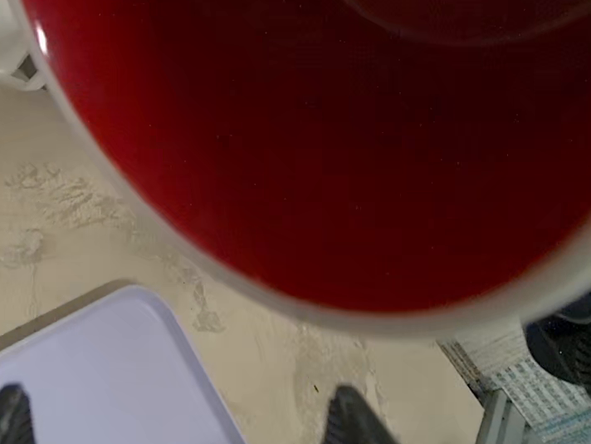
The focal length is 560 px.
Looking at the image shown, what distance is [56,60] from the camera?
0.251 ft

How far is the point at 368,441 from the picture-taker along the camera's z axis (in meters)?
0.09

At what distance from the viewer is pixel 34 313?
1.207 feet

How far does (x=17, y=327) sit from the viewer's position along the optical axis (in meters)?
0.36

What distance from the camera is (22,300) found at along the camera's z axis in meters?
0.36

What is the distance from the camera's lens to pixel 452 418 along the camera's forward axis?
680 mm

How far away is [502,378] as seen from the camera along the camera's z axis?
0.80 meters

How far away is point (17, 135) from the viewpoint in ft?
1.38

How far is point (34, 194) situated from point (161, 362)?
0.498 ft

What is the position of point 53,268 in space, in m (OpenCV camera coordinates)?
(-0.177, 0.032, 0.394)

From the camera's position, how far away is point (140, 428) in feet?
1.28

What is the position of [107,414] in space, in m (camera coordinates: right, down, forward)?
(-0.124, 0.114, 0.374)

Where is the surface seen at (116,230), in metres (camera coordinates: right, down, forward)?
(-0.150, 0.007, 0.455)
